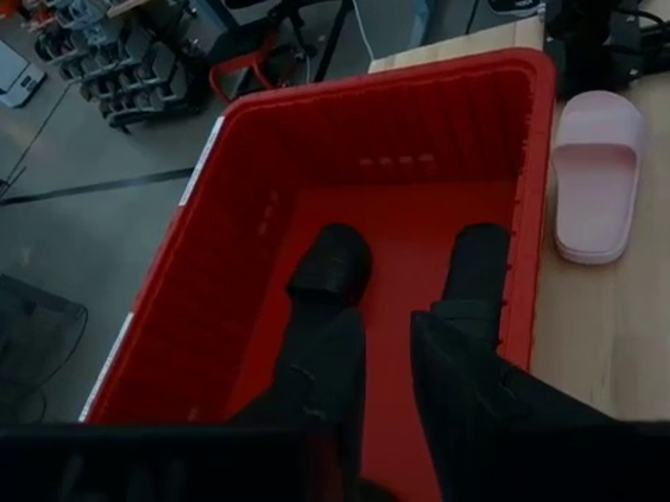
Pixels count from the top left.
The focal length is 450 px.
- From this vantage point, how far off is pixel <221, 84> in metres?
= 2.704
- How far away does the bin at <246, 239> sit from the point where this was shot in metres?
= 0.665
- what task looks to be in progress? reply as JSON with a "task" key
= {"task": "handling slide sandals at a red bin, probably moving them in or out"}
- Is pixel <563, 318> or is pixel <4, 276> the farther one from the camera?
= pixel <4, 276>
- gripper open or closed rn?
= open, fingers apart
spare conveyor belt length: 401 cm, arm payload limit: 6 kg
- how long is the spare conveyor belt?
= 401 cm
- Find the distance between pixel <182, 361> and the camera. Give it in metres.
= 0.576
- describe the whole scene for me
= A dark two-fingered gripper reaches over a large red plastic bin, with dark slide-like shapes inside it. A pale pink slide sits on a light wood surface to the right. Behind is a grey floor with a rack of grey items and some other equipment.
